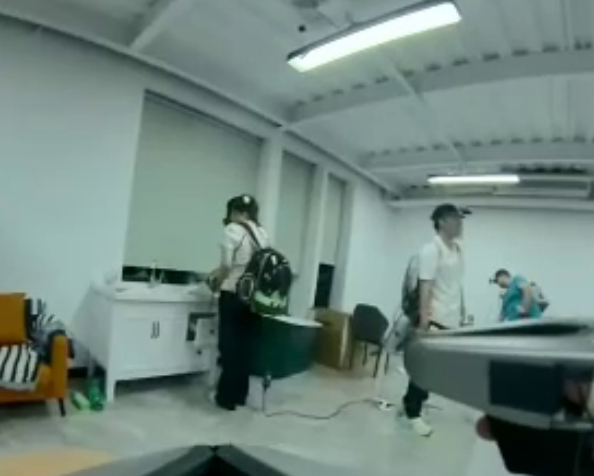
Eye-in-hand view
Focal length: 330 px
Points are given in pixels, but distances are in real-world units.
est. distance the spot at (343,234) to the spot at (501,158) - 230 centimeters
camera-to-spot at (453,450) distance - 207 centimeters
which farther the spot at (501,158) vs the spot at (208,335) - the spot at (501,158)
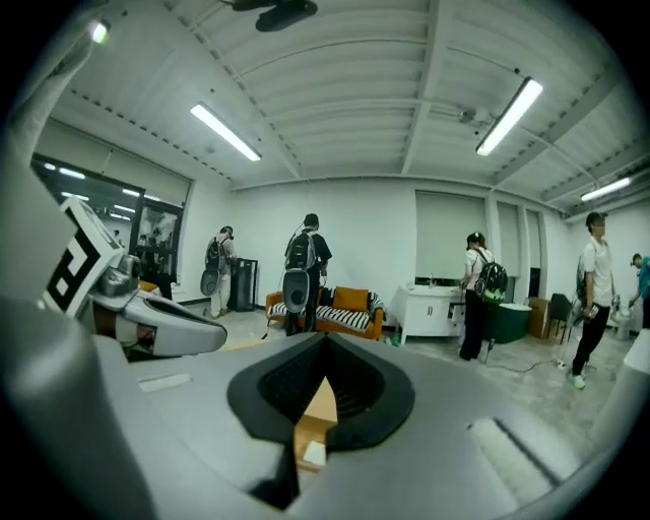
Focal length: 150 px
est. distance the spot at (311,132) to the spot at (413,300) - 278 centimeters
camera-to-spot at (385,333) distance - 227 centimeters
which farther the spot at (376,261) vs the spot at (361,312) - the spot at (376,261)
